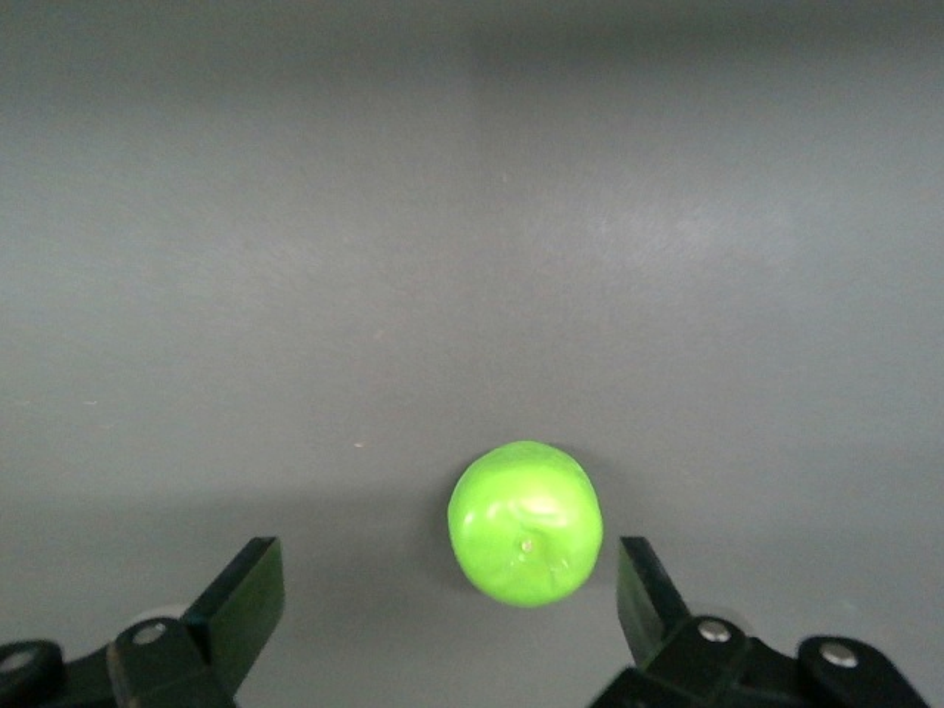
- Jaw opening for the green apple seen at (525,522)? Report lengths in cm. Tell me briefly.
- Probably around 7.1 centimetres.
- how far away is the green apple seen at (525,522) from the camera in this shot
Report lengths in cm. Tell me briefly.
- It's roughly 25.1 centimetres from the lens.
